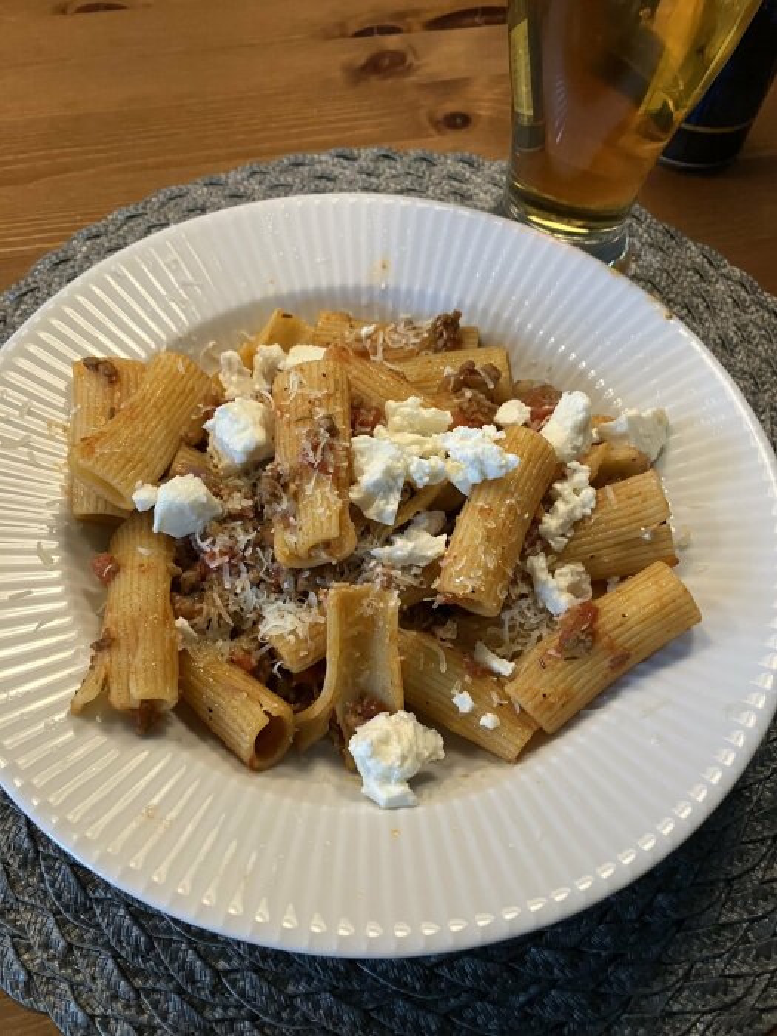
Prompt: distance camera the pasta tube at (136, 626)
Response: The depth is 15.7 inches.

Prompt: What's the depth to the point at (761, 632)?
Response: 16.0 inches.

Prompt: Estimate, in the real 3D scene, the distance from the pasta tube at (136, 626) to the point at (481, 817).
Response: Roughly 4.2 inches.

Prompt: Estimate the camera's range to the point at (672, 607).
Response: 16.0 inches from the camera.

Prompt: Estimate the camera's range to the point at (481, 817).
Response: Its depth is about 15.0 inches.

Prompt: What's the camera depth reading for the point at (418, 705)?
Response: I'd estimate 16.2 inches.

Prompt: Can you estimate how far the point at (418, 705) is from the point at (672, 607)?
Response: Estimated: 3.0 inches.

